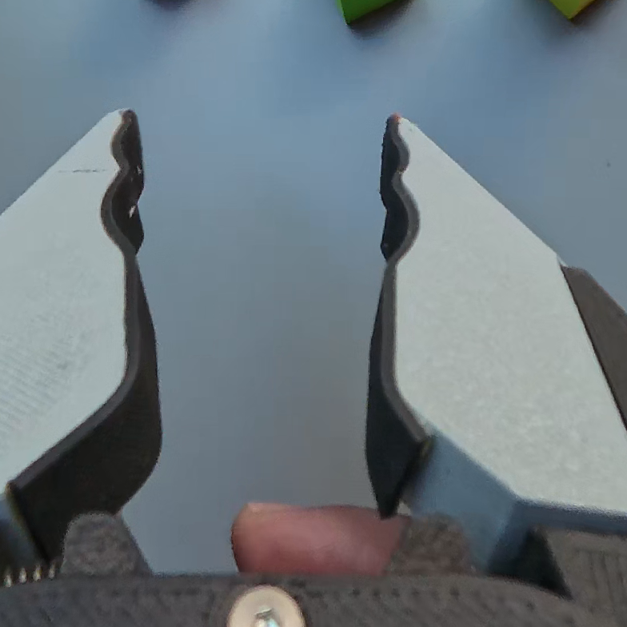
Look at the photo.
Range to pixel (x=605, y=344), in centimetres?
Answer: Depth: 8.6 centimetres.
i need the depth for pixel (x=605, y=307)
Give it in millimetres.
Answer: About 91 millimetres.
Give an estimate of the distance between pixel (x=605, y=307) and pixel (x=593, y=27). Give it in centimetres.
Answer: Roughly 12.9 centimetres in a straight line.
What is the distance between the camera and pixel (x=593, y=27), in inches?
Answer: Pixel (x=593, y=27) sits about 7.1 inches away.
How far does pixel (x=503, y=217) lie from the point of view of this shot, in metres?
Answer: 0.104 metres or so.
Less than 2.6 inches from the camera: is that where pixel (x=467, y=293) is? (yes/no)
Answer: No
